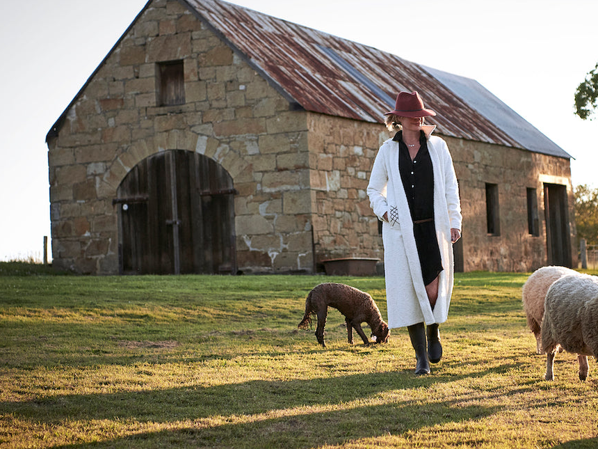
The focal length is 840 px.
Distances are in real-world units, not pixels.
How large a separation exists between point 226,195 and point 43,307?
7.66 metres

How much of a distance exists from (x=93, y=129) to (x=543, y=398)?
1597 cm

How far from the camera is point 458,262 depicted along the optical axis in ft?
71.1

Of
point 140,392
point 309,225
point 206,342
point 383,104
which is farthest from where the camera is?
point 383,104

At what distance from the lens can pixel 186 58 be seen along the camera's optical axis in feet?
62.1

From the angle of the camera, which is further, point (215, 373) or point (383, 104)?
point (383, 104)

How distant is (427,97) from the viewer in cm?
2456

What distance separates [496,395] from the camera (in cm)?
619

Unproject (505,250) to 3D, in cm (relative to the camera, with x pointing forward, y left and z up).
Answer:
(2373, -593, -74)

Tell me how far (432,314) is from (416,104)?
6.16 ft

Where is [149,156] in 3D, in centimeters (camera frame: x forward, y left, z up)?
(1929, 332, 152)

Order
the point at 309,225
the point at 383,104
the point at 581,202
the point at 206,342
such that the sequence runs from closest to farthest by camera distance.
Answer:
1. the point at 206,342
2. the point at 309,225
3. the point at 383,104
4. the point at 581,202

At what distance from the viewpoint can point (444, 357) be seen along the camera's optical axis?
8176mm

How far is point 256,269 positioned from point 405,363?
10143mm

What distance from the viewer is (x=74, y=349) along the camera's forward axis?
27.5ft

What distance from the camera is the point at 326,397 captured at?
614 cm

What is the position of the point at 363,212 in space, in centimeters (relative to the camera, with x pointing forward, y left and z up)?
(1837, -141, 26)

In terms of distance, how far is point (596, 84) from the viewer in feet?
90.8

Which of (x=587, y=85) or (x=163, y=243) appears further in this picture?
(x=587, y=85)

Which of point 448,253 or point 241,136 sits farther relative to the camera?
point 241,136

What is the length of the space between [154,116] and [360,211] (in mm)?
5132

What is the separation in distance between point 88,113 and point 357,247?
7.21 meters

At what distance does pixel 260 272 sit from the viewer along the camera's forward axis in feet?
58.1
